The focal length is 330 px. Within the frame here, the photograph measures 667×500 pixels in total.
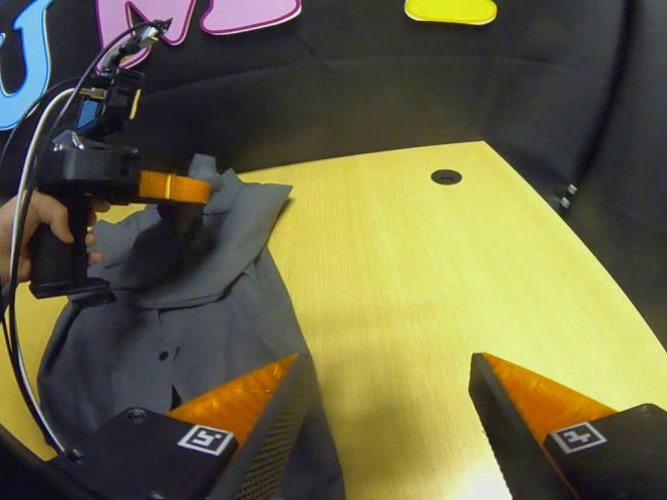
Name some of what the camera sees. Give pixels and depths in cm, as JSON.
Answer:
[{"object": "shirt", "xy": [177, 327], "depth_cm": 36.2}]

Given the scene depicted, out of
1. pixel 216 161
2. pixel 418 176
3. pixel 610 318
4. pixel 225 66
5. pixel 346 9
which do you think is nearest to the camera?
pixel 610 318

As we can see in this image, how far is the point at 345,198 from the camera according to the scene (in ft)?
1.77

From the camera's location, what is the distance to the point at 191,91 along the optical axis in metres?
0.46

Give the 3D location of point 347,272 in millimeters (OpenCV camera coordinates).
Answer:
(17, 32, 409)

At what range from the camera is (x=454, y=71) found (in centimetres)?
46.2

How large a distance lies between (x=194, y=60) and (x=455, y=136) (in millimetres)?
544

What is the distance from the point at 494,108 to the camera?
0.54 metres

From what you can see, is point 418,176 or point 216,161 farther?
point 216,161

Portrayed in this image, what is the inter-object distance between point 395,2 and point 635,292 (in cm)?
83.7

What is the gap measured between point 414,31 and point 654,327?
0.88m

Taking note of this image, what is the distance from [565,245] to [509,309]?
6.00 inches

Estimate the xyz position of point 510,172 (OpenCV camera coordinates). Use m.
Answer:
(0.326, -0.161, 0.519)

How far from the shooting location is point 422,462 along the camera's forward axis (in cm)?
21.2

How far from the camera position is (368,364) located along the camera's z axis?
0.30m

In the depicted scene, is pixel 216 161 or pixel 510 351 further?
pixel 216 161

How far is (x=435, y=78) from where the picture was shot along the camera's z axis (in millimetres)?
478

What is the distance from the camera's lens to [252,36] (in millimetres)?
382
